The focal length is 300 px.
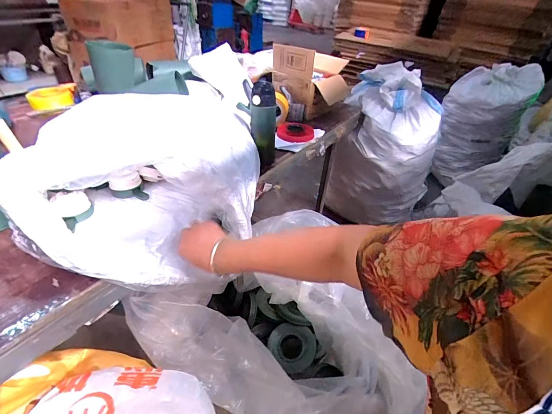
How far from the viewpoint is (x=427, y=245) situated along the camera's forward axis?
0.840 feet

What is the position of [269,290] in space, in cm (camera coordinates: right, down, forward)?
(-1.2, 17.7, 62.4)

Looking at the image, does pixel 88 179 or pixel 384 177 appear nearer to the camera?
pixel 88 179

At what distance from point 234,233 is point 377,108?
0.922m

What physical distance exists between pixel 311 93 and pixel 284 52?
0.172 meters

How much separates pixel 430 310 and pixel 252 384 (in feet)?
1.265

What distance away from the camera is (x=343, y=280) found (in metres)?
0.413

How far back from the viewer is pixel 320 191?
1584 millimetres

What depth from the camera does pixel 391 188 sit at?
1.357m

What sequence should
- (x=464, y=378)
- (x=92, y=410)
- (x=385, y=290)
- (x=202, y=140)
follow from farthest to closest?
(x=202, y=140) → (x=92, y=410) → (x=385, y=290) → (x=464, y=378)

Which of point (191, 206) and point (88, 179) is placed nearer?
point (88, 179)

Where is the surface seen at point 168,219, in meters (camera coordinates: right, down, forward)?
(-0.230, 0.027, 0.649)

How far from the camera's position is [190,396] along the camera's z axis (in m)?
0.445

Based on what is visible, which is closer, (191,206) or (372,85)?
(191,206)

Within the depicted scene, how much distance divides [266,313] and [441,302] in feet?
2.242

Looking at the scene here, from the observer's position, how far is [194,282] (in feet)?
1.979

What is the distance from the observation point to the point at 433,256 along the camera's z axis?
24.7 centimetres

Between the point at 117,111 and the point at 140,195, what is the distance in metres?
0.293

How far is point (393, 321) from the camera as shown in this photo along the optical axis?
30.7cm

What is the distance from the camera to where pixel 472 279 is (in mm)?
198

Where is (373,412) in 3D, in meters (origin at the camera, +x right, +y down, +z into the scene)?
(0.196, 0.412, 0.577)

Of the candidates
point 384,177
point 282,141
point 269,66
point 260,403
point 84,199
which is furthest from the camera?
point 384,177

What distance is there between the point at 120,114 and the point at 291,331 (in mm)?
768
